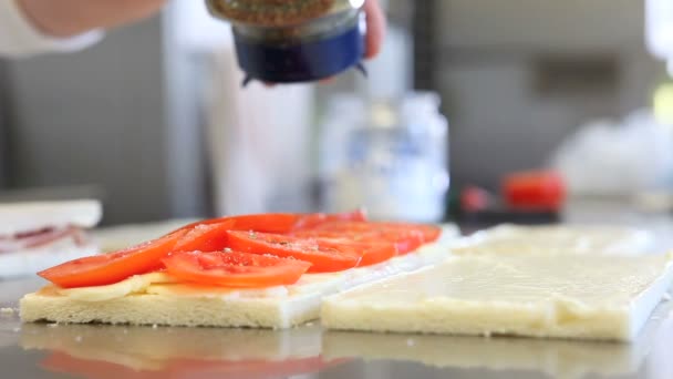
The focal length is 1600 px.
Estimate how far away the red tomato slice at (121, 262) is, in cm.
58.6
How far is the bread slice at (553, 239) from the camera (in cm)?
83.3
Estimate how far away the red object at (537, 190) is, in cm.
134.7
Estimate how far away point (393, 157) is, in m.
1.39
